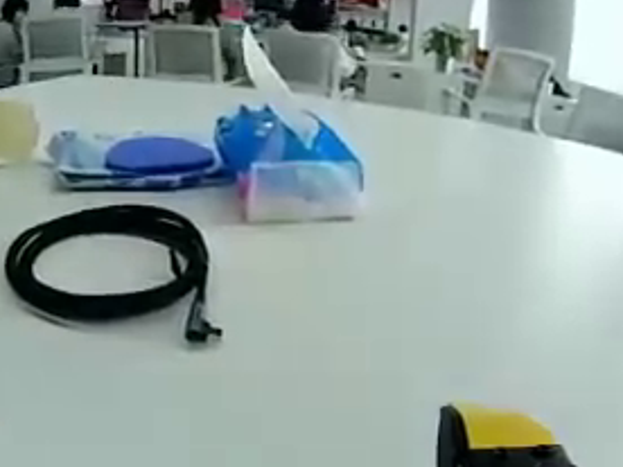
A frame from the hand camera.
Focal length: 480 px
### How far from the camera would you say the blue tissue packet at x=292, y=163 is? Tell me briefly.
Approximately 36.5 cm.

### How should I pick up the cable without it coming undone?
Grip all the loops together, gently.

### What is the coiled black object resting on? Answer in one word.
Table

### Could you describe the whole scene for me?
A large white surface holds a coiled black cable, an opened pack of tissues and a flat pack with a blue oval lid, with part of a pale yellow object at the left edge. Behind it are several light-coloured chairs and a green plant in a bright room. A black and yellow piece, probably part of the gripper, pokes in at the bottom.

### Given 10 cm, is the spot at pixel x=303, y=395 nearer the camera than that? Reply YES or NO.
NO

